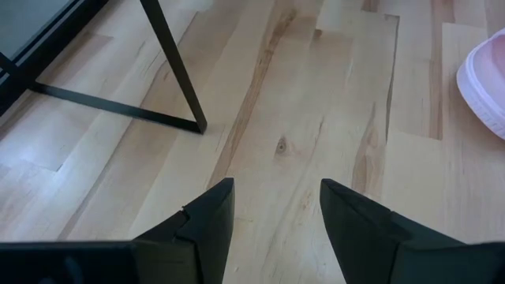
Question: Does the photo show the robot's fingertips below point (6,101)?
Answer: yes

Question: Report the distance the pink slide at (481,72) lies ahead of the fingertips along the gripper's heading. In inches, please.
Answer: 4.9

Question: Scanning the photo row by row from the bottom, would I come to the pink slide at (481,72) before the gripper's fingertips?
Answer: no

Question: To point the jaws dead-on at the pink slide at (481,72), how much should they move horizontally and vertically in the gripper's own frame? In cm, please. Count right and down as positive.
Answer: [18.1, -4.0]

